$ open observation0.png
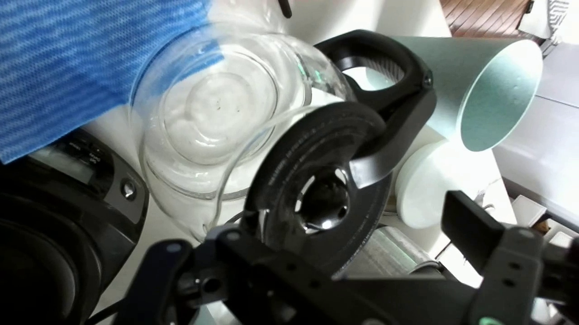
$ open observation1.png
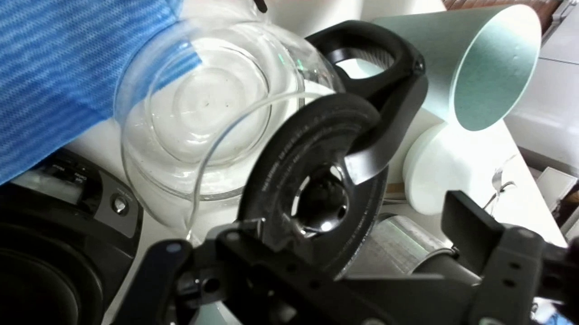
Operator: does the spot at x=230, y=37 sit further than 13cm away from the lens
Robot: yes
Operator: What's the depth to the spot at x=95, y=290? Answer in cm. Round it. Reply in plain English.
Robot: Roughly 24cm from the viewpoint.
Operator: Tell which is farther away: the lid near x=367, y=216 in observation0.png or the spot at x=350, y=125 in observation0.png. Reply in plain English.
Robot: I'd go with the lid near x=367, y=216 in observation0.png.
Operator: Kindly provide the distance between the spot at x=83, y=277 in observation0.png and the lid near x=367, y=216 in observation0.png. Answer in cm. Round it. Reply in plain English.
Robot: My estimate is 21cm.
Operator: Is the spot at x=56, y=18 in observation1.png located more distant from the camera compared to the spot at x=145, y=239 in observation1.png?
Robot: no
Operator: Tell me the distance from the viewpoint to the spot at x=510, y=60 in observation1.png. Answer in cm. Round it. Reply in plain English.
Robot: Its depth is about 26cm.
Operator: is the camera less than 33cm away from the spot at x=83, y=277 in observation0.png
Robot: yes
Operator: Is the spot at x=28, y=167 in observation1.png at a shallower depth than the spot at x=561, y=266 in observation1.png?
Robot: no
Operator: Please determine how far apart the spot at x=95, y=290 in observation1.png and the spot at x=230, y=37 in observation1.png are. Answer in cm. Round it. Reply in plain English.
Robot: Somewhere around 21cm.
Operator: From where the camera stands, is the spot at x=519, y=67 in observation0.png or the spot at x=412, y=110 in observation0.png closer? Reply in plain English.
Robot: The spot at x=412, y=110 in observation0.png is nearer.
